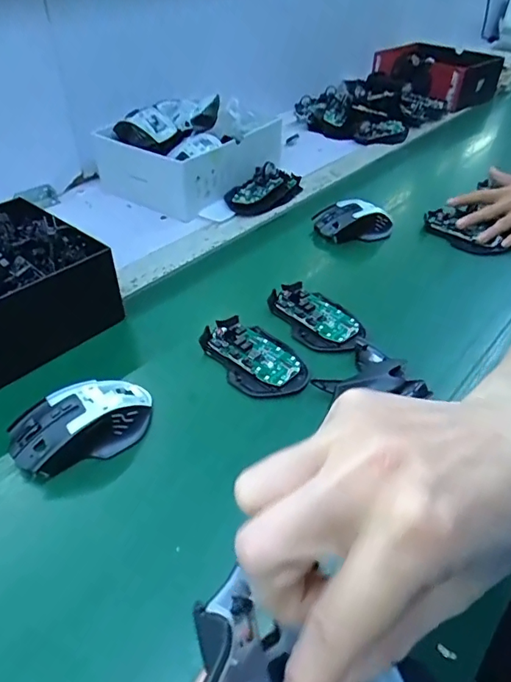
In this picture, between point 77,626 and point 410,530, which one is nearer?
point 410,530

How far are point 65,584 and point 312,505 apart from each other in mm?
299

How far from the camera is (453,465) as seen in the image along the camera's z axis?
148 millimetres

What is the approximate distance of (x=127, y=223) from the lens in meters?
0.711

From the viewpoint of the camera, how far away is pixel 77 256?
48.3 centimetres

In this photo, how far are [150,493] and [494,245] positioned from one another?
52.8 centimetres

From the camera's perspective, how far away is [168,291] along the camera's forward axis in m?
0.594

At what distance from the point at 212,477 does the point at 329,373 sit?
0.477 feet

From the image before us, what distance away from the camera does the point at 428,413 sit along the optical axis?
0.172m

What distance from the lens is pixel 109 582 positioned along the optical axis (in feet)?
1.213

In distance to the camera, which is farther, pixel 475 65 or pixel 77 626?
pixel 475 65

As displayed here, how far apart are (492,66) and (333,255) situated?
0.736m

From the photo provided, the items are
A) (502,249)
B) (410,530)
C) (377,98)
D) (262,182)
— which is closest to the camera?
(410,530)

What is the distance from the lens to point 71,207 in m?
0.745

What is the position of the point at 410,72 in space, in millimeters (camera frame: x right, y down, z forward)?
(351, -607, 1111)

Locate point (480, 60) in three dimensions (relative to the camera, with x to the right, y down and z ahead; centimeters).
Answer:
(49.0, -61.1, 107.0)

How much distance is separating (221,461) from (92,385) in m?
0.128

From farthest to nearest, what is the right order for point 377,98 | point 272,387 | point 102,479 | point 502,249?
point 377,98 → point 502,249 → point 272,387 → point 102,479

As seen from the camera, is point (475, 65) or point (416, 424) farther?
point (475, 65)

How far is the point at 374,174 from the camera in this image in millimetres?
873

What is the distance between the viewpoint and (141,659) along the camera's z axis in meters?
0.346

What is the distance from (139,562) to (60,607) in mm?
61

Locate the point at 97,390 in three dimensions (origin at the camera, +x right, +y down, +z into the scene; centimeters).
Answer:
(-13.4, 4.2, 41.5)
